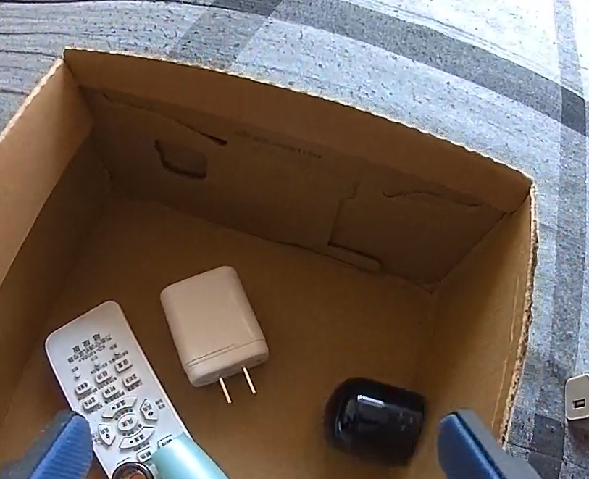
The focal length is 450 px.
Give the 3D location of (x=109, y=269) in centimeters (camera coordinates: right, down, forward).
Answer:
(-10.7, 1.6, 24.4)

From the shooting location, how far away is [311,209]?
0.739ft

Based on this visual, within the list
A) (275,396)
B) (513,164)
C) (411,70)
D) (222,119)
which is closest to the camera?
(222,119)

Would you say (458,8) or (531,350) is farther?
(458,8)

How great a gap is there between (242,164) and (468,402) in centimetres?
14.5

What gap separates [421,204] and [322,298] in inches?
3.24

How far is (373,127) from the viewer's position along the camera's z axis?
16.7 cm

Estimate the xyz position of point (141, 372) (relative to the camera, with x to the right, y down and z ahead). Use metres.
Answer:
(-0.074, 0.063, 0.199)

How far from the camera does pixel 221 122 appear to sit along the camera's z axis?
191 mm

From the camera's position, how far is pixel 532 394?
0.229 meters

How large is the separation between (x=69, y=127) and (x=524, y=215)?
0.204 m

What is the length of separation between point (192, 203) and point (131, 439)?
13.5 cm

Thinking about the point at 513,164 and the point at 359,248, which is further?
the point at 513,164

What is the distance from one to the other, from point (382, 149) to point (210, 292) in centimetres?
10.7

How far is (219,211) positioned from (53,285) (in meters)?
0.105

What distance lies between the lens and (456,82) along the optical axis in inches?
13.14

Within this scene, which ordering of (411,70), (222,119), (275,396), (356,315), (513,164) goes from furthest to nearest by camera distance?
(411,70) → (513,164) → (356,315) → (275,396) → (222,119)

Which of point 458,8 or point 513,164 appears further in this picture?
point 458,8

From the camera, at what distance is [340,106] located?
0.166 metres

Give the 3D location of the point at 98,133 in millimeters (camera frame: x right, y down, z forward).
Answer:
(-102, -58, 216)

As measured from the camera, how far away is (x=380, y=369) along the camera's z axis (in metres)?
0.231

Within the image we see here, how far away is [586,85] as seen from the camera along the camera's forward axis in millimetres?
359

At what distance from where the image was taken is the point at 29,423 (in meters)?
0.199
